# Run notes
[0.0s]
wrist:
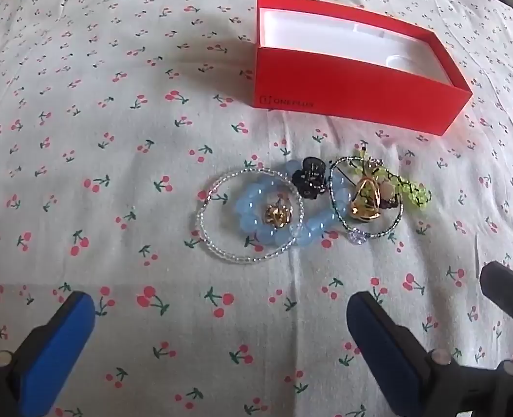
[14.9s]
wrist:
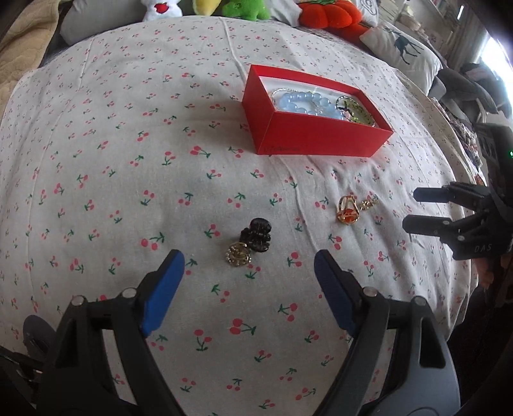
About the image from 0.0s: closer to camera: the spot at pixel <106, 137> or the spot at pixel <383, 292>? the spot at pixel <383, 292>
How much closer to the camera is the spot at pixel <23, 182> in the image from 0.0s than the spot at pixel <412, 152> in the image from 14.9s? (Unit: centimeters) 10.1 centimeters
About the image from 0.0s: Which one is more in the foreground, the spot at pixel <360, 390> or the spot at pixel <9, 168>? the spot at pixel <360, 390>
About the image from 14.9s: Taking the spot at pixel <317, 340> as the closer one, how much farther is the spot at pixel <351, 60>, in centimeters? around 28.9 centimeters
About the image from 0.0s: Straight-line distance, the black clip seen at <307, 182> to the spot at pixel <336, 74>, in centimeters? around 8.1 centimeters
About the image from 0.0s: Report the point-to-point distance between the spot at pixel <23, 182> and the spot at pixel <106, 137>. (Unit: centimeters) around 7.8 centimeters
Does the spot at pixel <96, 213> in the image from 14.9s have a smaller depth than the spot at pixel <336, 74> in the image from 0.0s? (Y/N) Y
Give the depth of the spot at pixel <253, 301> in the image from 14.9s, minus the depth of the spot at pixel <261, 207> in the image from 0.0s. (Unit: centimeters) -5.6 centimeters
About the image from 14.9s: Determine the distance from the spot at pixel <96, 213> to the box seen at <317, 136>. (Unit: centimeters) around 22.0 centimeters
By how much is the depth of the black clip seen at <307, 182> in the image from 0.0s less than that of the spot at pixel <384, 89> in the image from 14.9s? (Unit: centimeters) 22.3 centimeters
